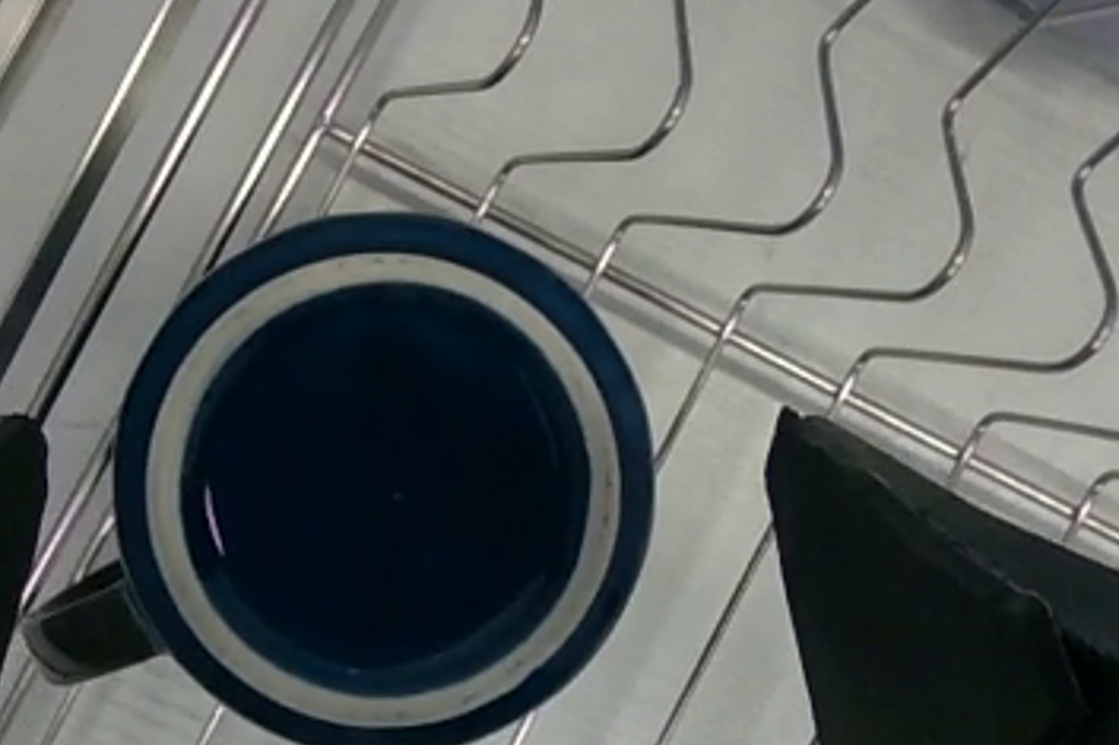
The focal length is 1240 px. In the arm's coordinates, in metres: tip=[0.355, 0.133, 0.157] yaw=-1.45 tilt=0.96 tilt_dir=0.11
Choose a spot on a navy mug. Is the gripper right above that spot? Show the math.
Navy mug: at (381, 480)
Spot straight below the gripper: (399, 491)
Error right in the picture ~ -0.002 m
Error up in the picture ~ 0.001 m
Picture right, in the arm's axes = (cos(yaw), sin(yaw)) = (cos(-1.45), sin(-1.45)) = (0.121, -0.993)
Picture up, in the arm's axes = (-sin(yaw), cos(yaw)) = (0.993, 0.121)
Move = error right * picture right + error up * picture up = -0.002 * (0.121, -0.993) + 0.001 * (0.993, 0.121) = (0.001, 0.002) m
New position = tip + move = (0.355, 0.133) + (0.001, 0.002) = (0.356, 0.135) m
Length of the move = sqrt(0.001**2 + 0.002**2) = 0.002 m
Lined up (within 0.02 m)? 0.002 < 0.02, so yes
